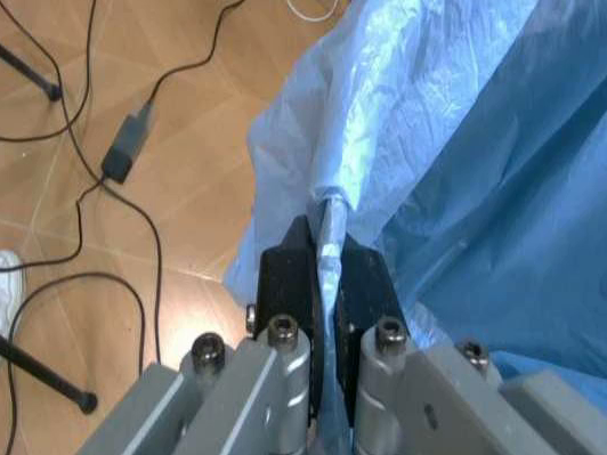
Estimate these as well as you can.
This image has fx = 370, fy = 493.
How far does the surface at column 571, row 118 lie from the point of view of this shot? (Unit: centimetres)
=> 19.3 centimetres.
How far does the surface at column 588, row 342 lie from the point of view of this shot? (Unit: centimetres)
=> 21.7 centimetres.
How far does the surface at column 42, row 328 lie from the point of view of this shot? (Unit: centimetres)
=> 75.7 centimetres.
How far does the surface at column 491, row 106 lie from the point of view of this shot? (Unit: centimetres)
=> 19.7 centimetres.
